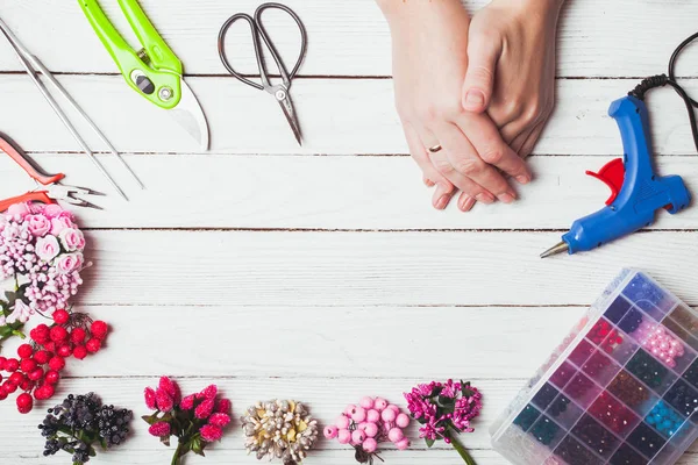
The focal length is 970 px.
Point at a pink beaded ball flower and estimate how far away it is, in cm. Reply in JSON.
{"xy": [370, 427], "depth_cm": 90.6}
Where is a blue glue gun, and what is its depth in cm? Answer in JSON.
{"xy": [626, 187], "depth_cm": 90.9}
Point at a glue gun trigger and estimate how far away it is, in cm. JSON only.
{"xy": [611, 177], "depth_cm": 91.7}
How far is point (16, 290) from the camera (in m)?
0.88
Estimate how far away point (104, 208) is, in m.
0.93
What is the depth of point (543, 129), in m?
0.92
